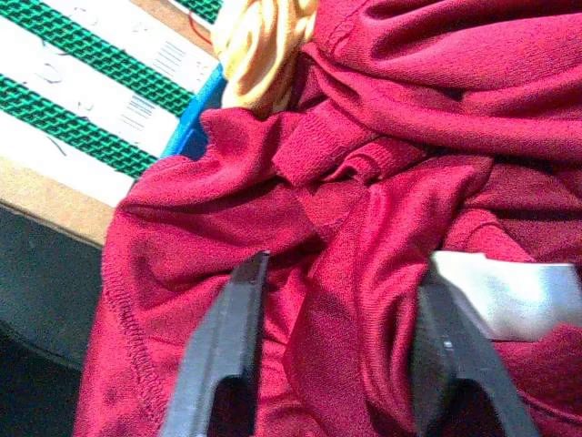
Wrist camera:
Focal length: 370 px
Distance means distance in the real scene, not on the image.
- range the spot at (490, 116) to the spot at (413, 171): 2 cm.
- distance from the spot at (139, 201) to the spot at (543, 204): 12 cm.
- camera range to the spot at (538, 43): 8 cm.
- range to the spot at (139, 201): 12 cm.
